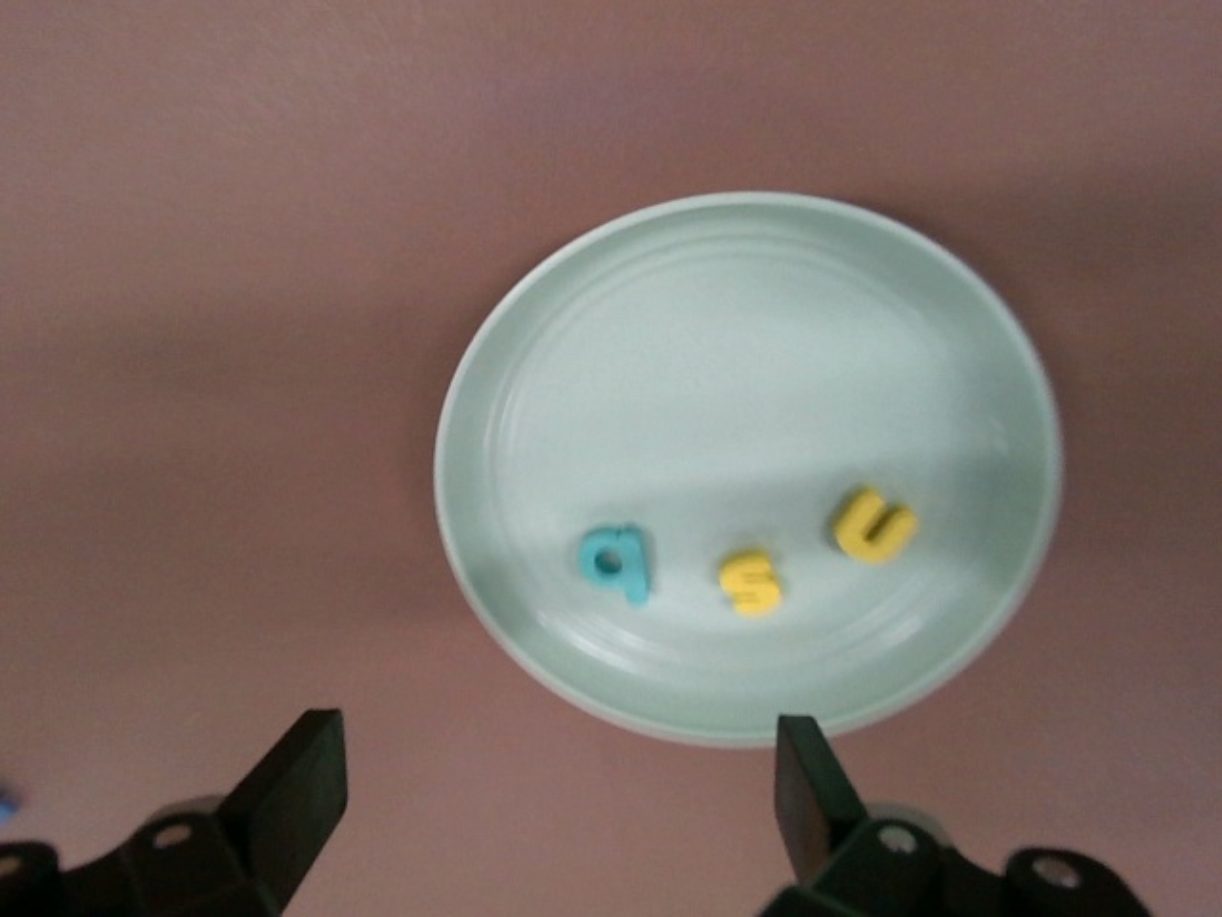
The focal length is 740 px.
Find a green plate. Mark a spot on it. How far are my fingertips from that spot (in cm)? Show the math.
Where the fingertips would meet: pixel (566, 730), depth ≈ 16.4 cm
Green plate: pixel (745, 344), depth ≈ 23.9 cm
Forward = object depth - fingertip depth = 23.9 - 16.4 = 7.5 cm
Right of the fingertips ≈ 5.3 cm
Down from the fingertips ≈ -9.7 cm
Distance = sqrt(forward^2 + right^2 + down^2) = sqrt(7.5^2 + 5.3^2 + (-9.7)^2) = 13.4 cm
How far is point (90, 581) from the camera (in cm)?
31.3
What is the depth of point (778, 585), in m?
0.275
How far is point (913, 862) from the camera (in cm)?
9.9
